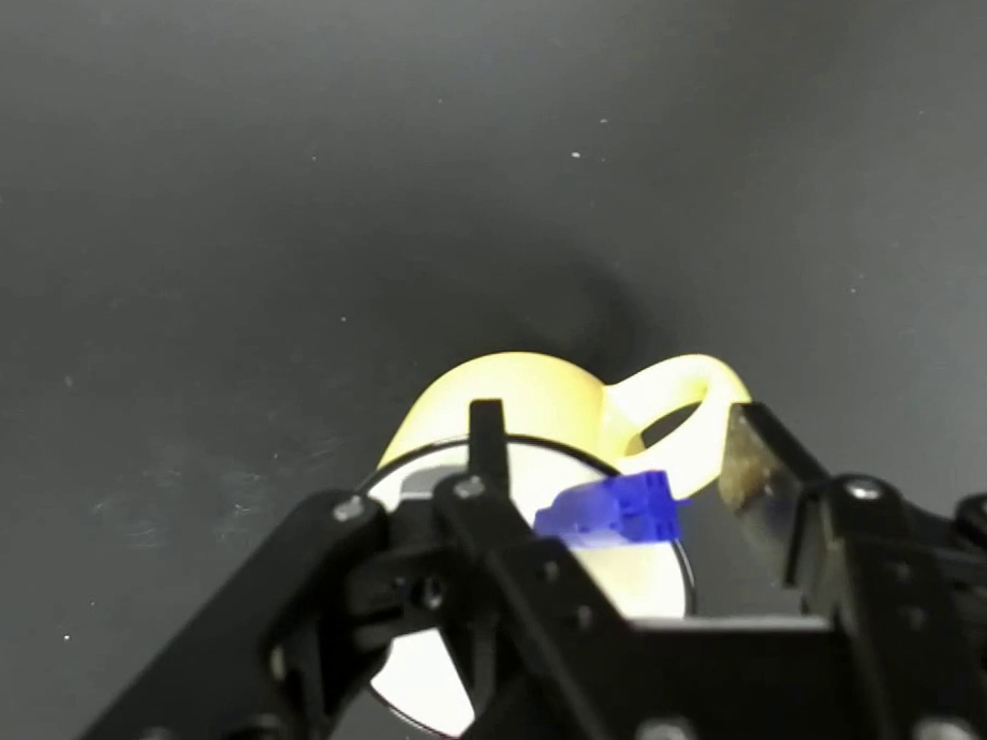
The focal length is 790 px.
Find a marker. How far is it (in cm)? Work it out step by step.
Position in the image: (608, 514)
Opposite edges: (603, 480), (608, 546)
Apparent size = sqrt((608 - 603)^2 + (546 - 480)^2) = 66 px
Actual size: about 1.5 cm
Depth = focal length * actual size / apparent size = 790 * 1.5 / 66 = 18.0 cm
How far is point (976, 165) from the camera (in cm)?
24.1
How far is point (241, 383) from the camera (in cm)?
28.9
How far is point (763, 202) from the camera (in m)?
0.25
